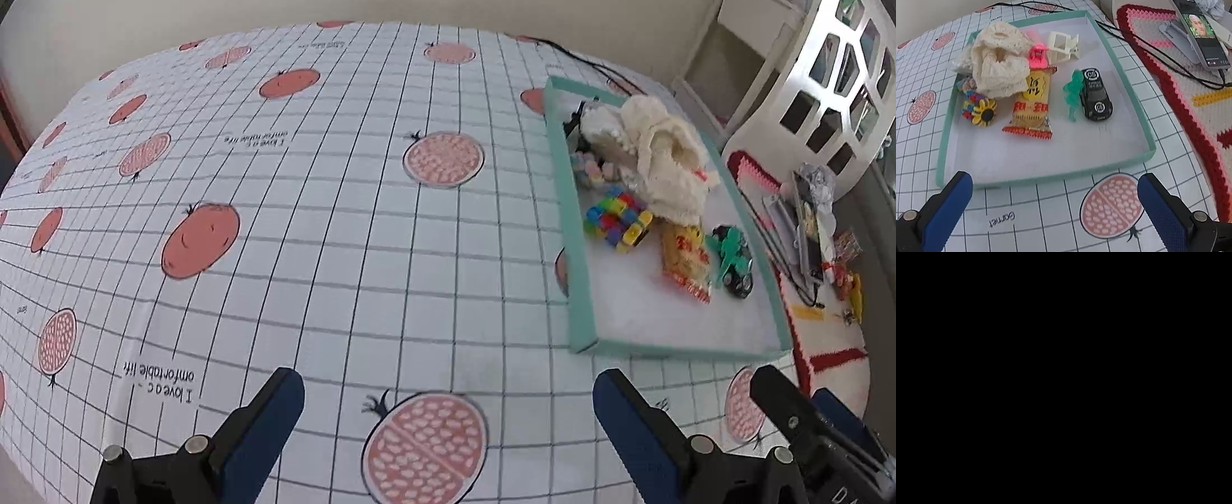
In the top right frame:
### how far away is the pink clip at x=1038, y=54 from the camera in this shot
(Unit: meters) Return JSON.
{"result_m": 0.257}

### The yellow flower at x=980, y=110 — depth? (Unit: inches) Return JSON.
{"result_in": 8.8}

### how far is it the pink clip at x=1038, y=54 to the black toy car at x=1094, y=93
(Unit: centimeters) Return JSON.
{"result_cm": 9.3}

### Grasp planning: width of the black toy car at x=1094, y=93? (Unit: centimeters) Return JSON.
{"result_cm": 3.2}

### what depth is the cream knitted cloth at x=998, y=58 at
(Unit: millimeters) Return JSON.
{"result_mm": 228}

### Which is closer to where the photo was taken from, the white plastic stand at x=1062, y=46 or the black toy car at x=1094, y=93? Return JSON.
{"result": "black toy car"}

